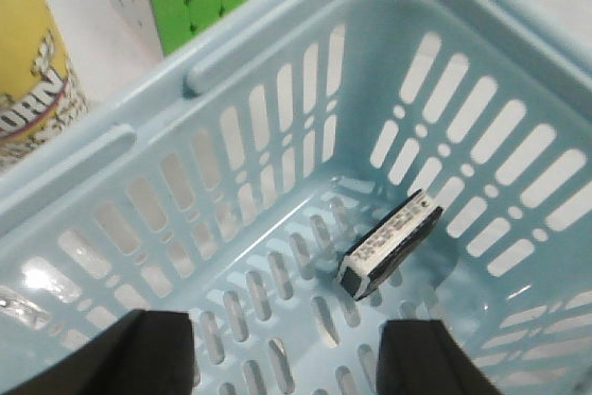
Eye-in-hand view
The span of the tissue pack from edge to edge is 30 mm.
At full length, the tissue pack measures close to 84 mm.
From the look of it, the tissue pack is 338 mm from the camera.
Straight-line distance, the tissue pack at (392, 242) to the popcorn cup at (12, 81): 248 mm.
